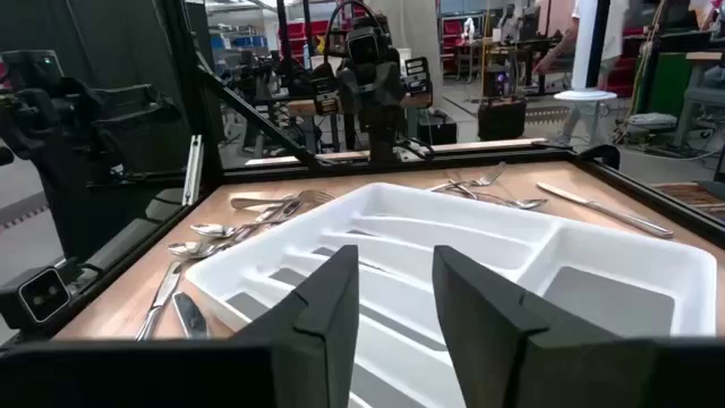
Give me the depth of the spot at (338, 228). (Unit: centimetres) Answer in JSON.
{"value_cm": 48.9}

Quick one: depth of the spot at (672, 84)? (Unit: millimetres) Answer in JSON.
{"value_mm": 2844}

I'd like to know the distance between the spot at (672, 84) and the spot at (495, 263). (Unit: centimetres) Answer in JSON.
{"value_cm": 350.0}

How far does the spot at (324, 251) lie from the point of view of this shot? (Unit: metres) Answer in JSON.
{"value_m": 0.444}

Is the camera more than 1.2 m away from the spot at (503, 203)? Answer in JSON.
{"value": false}

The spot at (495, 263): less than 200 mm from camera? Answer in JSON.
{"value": false}

